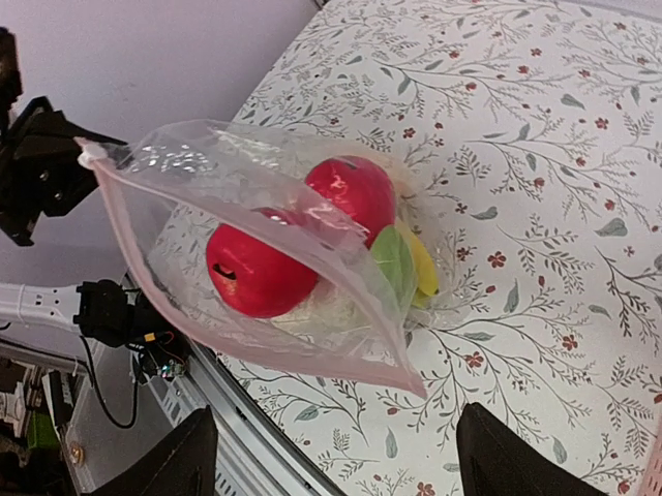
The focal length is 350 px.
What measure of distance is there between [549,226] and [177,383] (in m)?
0.524

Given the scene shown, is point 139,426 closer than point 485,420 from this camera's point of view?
No

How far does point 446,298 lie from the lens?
32.3 cm

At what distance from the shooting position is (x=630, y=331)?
22.0 cm

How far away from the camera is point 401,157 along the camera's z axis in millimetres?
410

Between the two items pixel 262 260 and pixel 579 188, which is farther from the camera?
pixel 579 188

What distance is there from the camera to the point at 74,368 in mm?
616

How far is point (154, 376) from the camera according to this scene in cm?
50.0

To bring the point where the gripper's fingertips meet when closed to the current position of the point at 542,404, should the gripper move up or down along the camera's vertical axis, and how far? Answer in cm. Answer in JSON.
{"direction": "down", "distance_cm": 8.2}

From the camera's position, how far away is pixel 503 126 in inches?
13.88

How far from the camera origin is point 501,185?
33.2 centimetres

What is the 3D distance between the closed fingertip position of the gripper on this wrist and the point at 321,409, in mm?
279

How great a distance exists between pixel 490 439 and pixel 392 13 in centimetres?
66.1

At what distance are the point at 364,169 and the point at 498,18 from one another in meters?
0.399

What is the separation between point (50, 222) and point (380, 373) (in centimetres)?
67.6

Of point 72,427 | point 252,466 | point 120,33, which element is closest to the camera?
point 252,466

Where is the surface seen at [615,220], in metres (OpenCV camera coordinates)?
(0.266, -0.024, 0.256)

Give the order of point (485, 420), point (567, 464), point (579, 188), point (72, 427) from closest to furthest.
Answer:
point (485, 420) → point (567, 464) → point (579, 188) → point (72, 427)

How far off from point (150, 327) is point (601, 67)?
722 millimetres

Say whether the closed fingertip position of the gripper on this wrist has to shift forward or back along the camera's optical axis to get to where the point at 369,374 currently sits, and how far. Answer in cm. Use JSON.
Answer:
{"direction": "forward", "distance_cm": 5.5}

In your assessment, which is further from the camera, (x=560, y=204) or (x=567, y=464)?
(x=560, y=204)

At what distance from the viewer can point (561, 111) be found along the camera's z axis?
319 millimetres

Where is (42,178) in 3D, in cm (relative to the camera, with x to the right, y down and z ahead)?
(-19.3, -4.5, 17.8)

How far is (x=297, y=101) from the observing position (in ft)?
1.847

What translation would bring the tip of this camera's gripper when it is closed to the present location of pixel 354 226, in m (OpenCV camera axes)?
(0.013, -0.065, 0.134)

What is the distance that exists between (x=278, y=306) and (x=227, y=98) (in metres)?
0.604

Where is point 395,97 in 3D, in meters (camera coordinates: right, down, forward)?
(0.087, -0.204, 0.452)
